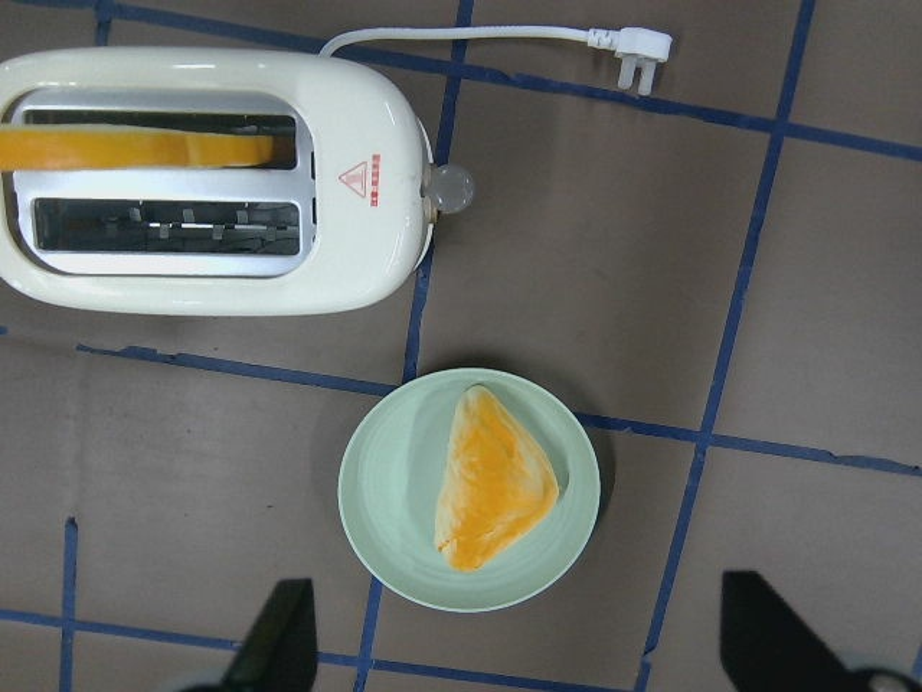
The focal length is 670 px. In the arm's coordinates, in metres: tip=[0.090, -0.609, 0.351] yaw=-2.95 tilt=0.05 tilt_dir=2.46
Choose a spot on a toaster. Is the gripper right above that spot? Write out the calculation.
Toaster: pixel (314, 231)
Going straight down, the gripper lands at: (467, 358)
Gap right in the image ≈ -0.078 m
Gap up in the image ≈ 0.092 m
Image right, in the arm's axes = (cos(yaw), sin(yaw)) = (cos(-2.95), sin(-2.95)) = (-0.982, -0.190)
Image up, in the arm's axes = (-sin(yaw), cos(yaw)) = (0.190, -0.982)
Move = gap right × image right + gap up × image up = -0.078 × (-0.982, -0.190) + 0.092 × (0.190, -0.982) = (0.094, -0.076) m
Target = tip + move = (0.090, -0.609) + (0.094, -0.076) = (0.184, -0.685) m
Length of the move = √(0.094² + (-0.076)²) = 0.121 m
Lined up (within 0.02 m)? 0.121 ≥ 0.02, so no
